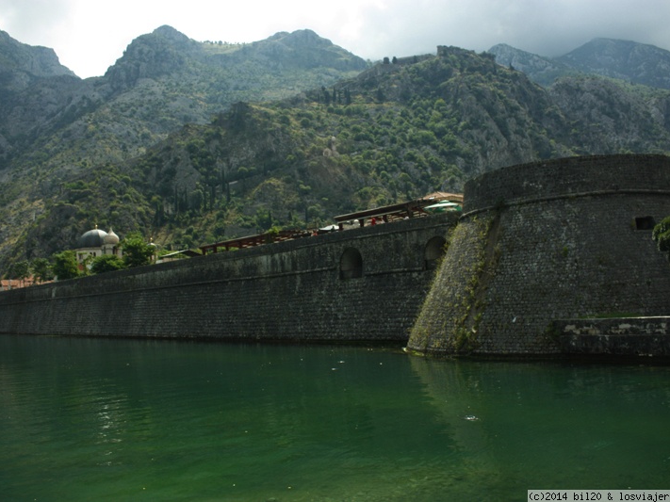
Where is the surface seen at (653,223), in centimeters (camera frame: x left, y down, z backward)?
(-1010, -87, -2089)

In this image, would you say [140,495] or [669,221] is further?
[669,221]

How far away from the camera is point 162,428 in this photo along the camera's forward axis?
14.3m

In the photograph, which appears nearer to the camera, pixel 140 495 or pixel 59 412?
pixel 140 495

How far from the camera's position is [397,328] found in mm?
28327

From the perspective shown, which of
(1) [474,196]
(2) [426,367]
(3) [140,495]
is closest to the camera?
(3) [140,495]

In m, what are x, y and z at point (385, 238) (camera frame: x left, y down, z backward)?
(-2.32, -0.56, -29.90)

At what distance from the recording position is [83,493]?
9.77 metres

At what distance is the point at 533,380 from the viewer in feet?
55.0

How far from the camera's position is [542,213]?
21434mm

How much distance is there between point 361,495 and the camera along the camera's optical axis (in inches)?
359

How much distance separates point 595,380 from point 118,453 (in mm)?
11235

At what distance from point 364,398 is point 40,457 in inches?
294

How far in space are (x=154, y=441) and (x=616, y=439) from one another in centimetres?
864

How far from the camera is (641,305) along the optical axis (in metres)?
19.1

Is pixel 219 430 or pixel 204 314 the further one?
pixel 204 314

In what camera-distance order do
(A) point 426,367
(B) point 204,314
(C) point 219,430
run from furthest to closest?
(B) point 204,314 > (A) point 426,367 > (C) point 219,430

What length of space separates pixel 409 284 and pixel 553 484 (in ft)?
64.0

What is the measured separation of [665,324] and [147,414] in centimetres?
1349

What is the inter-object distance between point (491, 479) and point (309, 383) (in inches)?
402

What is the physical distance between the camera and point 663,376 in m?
16.1

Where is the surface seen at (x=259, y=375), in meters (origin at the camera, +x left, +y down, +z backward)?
(2.54, 4.19, -22.04)

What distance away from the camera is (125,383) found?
2199 cm
